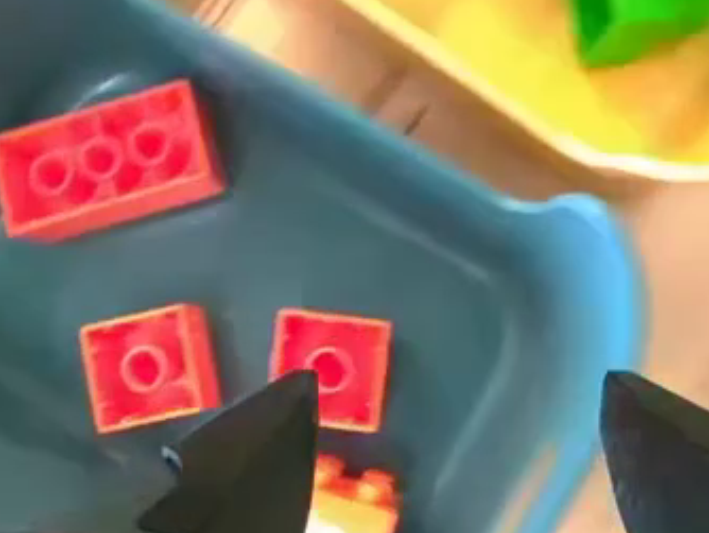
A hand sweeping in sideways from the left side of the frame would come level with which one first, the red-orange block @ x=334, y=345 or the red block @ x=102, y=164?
the red block
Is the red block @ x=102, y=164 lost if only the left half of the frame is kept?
no
